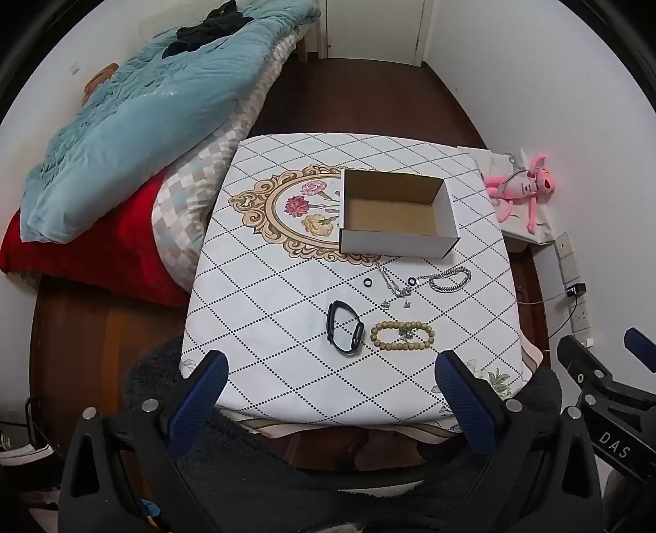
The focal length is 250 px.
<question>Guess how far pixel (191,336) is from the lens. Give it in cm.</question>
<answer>From the viewpoint of this photo, pixel (191,336) is 34.4 cm away.</answer>
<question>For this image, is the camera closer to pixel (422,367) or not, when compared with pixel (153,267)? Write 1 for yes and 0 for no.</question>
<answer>1</answer>
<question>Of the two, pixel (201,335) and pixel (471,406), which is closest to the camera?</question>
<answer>Of pixel (201,335) and pixel (471,406), the camera is closer to pixel (471,406).</answer>
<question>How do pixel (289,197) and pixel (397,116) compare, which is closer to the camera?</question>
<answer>Between pixel (289,197) and pixel (397,116), the one closer to the camera is pixel (289,197).</answer>
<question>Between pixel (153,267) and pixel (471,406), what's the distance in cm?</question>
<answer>The distance of pixel (153,267) from pixel (471,406) is about 58.6 cm.</answer>
